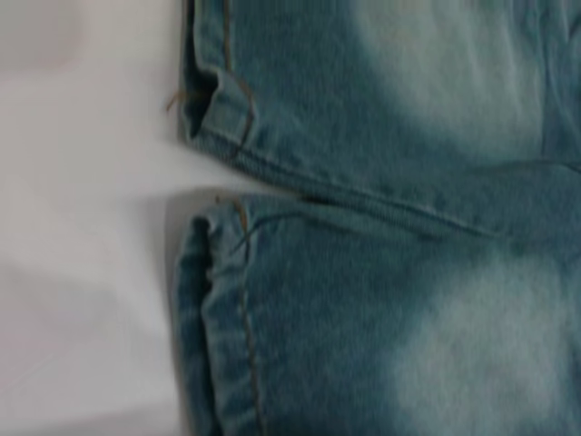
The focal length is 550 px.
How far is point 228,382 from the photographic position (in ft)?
0.581

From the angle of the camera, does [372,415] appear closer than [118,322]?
No

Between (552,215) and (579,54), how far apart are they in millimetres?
183

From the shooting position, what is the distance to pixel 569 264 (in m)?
0.348

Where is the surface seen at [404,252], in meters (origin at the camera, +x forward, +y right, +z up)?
(0.243, 0.053, -0.014)

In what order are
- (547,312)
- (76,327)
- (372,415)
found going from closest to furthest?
(76,327) < (372,415) < (547,312)

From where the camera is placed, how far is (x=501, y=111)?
12.65 inches

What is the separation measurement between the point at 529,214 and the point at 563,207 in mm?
34

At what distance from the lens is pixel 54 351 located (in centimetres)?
14.7

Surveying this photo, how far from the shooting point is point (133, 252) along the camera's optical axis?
6.48 inches

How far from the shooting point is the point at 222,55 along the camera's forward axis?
0.191 m

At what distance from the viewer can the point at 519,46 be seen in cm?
34.6

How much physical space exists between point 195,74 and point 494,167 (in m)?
0.187

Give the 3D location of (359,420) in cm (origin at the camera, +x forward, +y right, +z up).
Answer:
(21.4, 2.9, -7.7)

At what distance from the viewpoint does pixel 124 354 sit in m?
0.159

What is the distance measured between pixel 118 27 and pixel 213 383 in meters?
0.114

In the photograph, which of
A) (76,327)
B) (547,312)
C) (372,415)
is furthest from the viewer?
(547,312)

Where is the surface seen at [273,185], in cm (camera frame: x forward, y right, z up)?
(20.2, -0.4, 1.3)

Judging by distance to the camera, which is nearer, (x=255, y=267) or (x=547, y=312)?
(x=255, y=267)

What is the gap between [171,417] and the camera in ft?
0.545

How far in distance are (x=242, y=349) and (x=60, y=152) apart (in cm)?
8.3

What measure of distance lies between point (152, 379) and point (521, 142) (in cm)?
26.5

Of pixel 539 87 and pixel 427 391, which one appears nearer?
pixel 427 391
